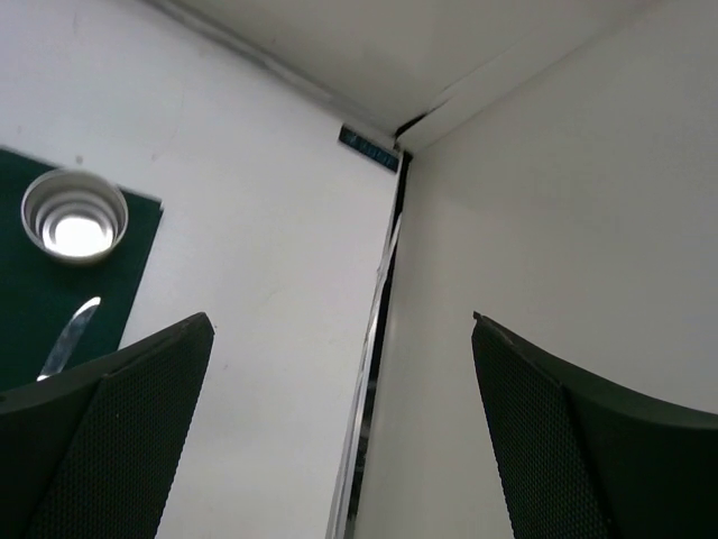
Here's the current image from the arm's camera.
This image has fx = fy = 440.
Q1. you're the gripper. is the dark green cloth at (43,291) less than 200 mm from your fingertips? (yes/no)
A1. no

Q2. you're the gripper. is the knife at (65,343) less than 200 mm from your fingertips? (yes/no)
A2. no

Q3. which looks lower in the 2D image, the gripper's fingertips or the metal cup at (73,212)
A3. the gripper's fingertips

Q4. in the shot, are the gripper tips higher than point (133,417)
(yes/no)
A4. yes

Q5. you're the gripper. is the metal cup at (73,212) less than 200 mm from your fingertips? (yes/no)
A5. no

